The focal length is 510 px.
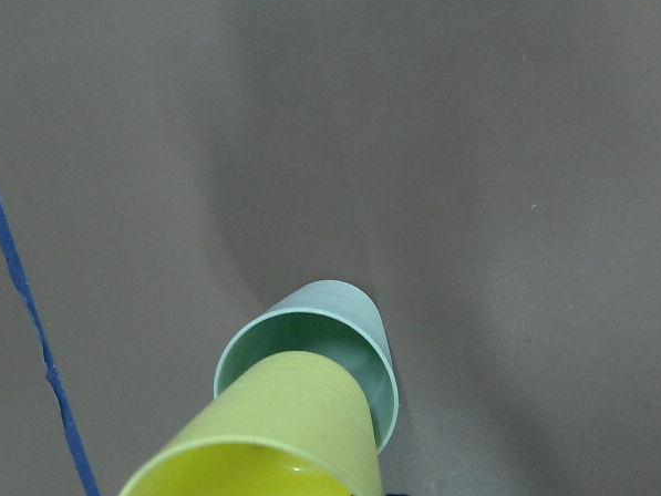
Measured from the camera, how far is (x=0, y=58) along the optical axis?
287 millimetres

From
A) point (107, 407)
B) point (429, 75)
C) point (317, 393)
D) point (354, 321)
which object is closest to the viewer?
point (317, 393)

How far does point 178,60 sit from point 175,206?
7.9 cm

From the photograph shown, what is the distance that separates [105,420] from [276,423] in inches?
9.34

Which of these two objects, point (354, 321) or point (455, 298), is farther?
point (455, 298)

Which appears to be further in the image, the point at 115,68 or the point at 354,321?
the point at 115,68

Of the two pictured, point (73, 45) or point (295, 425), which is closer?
point (295, 425)

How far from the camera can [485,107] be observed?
257mm

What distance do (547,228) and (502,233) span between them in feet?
0.07

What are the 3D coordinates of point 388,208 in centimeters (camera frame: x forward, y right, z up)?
(27.4, 3.1, 2.1)

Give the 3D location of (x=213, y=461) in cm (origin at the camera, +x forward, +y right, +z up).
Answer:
(17.7, -4.1, -7.4)

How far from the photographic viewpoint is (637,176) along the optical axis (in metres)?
0.25

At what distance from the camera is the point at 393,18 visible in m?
0.26

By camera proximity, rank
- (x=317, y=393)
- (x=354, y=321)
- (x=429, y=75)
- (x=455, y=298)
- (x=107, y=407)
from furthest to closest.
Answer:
(x=107, y=407) → (x=455, y=298) → (x=429, y=75) → (x=354, y=321) → (x=317, y=393)

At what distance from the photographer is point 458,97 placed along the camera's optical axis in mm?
258

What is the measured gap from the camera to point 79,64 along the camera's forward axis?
282mm

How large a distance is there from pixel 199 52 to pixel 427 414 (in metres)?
0.24

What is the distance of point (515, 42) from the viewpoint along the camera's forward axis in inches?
9.82

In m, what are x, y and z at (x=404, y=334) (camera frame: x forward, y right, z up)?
(0.286, 0.042, -0.049)

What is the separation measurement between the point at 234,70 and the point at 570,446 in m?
0.28

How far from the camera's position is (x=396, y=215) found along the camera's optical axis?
274mm

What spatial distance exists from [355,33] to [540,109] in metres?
0.10

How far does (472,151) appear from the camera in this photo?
262mm
